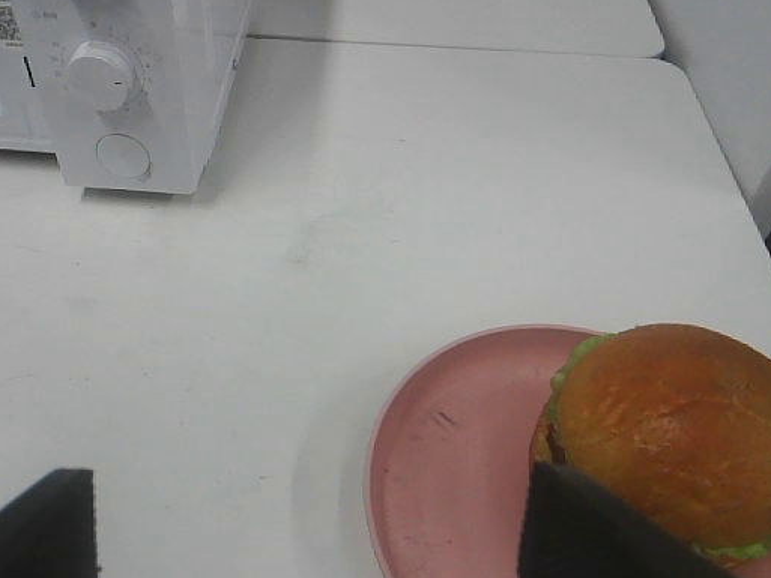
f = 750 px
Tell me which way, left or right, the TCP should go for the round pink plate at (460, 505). From the hand's current position, the round pink plate at (460, 505) is to the right.
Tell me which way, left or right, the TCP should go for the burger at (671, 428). From the hand's current position, the burger at (671, 428) is to the right.
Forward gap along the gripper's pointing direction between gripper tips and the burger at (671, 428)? In the gripper's forward direction, the gap from the tips to the burger at (671, 428) measures 15.2 centimeters.
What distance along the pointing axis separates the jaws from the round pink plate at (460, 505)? Along where the gripper points, the separation between its tips and the round pink plate at (460, 505) is 22.1 centimeters.
